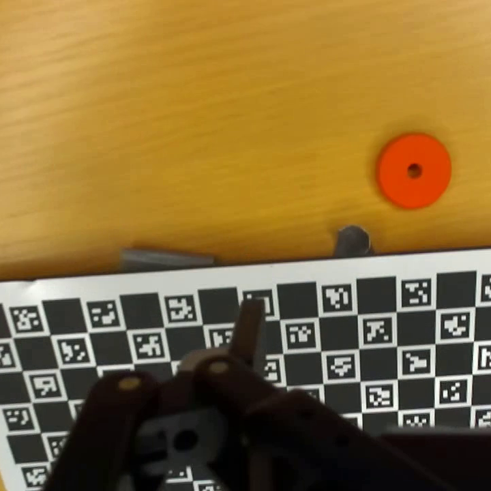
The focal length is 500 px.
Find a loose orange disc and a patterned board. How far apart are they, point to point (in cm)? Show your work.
Loose orange disc: at (414, 171), depth ≈ 25.2 cm
Patterned board: at (339, 334), depth ≈ 26.1 cm
Offset in the image plane ≈ 9.2 cm
Depth offset = 26.1 − 25.2 = 0.9 cm
Straight-line distance = √(offset in the image plane² + depth offset²) = √(9.2² + 0.9²) = 9.2 cm
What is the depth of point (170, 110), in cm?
25.0
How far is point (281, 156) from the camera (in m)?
0.256
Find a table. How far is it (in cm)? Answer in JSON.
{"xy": [175, 137], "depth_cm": 25.3}
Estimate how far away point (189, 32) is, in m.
0.240
